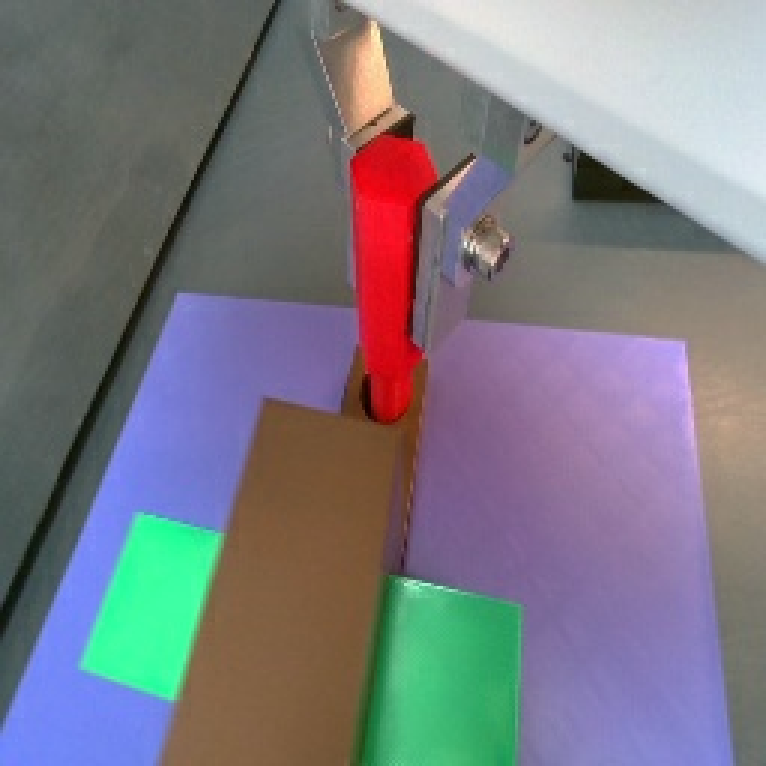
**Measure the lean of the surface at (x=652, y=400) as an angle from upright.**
89°

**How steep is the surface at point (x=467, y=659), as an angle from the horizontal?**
1°

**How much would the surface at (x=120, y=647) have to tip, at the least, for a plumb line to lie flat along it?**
87°

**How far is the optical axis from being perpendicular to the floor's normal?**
56°

